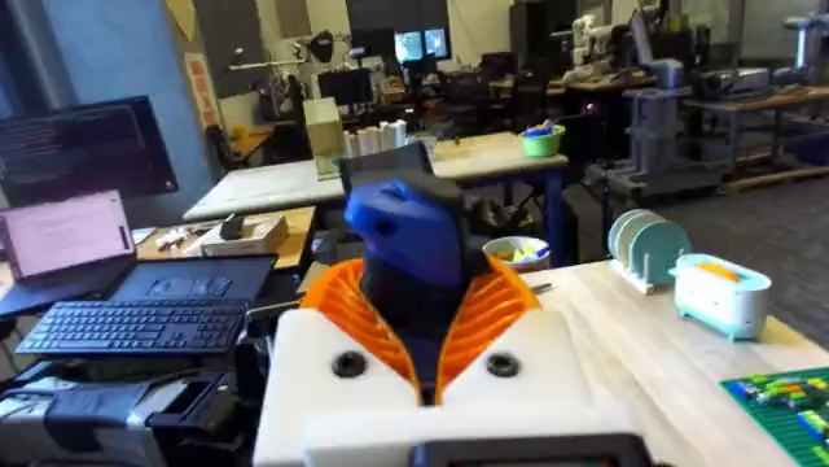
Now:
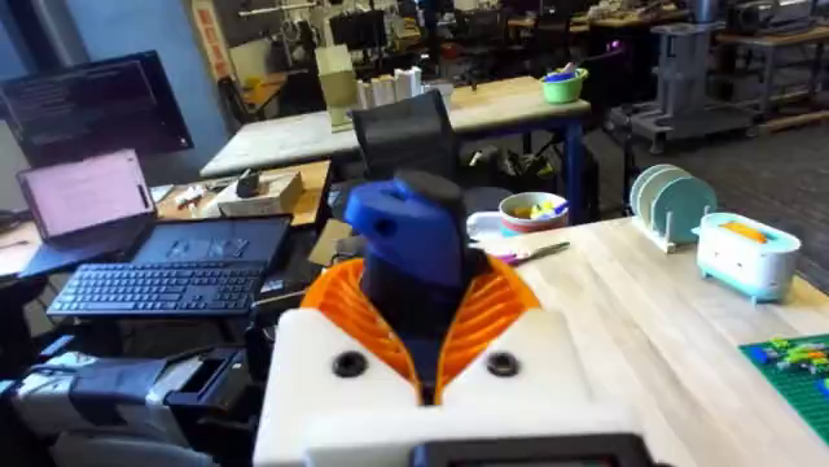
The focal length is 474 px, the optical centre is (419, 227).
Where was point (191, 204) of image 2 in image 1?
[172, 246]
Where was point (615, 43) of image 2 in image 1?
[590, 105]
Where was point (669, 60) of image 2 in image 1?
[640, 121]
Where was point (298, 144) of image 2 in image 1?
[283, 191]
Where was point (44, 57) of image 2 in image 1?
[33, 101]
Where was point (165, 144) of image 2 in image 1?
[149, 186]
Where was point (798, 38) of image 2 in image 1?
[758, 104]
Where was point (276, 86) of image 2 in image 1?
[263, 136]
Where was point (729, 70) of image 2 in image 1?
[697, 133]
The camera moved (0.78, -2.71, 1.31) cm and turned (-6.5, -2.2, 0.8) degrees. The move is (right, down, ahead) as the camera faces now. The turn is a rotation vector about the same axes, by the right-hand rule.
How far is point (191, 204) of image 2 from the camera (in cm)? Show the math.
Same point in image 1: (172, 246)
Lens distortion: small
With the camera's turn undone = (172, 246) rotated by (6.5, 2.2, -0.8) degrees = (194, 196)
Disparity in y = 196 - 204 = -8 px, too small to triangulate
Depth by eye ≈ 158.1 cm
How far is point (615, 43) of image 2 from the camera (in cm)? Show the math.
Same point in image 1: (590, 105)
Lens distortion: small
With the camera's turn undone = (590, 105) rotated by (6.5, 2.2, -0.8) degrees = (616, 41)
Disparity in y = 41 - 43 = -2 px, too small to triangulate
Depth by eye ≈ 378.2 cm
